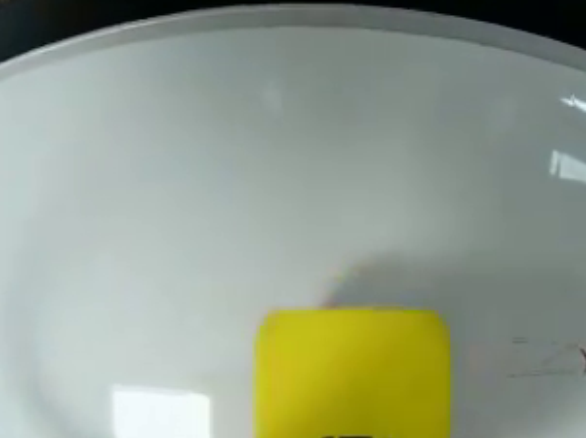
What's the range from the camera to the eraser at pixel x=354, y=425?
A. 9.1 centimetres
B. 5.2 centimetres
A
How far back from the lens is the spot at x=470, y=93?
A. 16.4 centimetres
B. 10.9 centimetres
A
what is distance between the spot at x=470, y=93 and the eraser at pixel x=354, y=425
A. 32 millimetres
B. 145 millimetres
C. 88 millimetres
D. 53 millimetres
B
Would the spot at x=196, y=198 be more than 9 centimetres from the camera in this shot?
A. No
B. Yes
B
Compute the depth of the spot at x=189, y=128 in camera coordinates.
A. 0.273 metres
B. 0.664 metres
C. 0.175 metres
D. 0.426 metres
C
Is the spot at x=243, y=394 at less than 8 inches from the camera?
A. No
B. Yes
B
